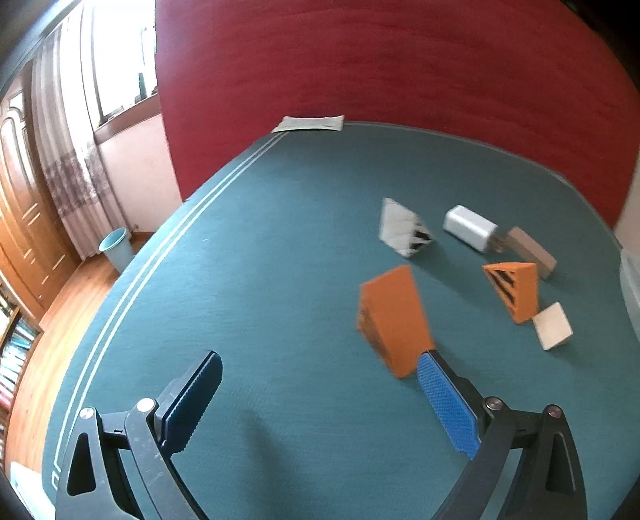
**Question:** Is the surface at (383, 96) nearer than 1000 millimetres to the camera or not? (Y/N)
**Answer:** Y

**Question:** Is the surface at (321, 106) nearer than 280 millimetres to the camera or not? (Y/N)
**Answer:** N

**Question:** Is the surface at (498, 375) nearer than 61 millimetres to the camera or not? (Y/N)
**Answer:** N

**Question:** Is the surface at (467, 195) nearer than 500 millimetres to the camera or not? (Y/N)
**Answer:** Y

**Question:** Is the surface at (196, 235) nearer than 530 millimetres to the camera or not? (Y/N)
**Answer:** Y

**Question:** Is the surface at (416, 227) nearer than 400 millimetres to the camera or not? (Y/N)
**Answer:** Y

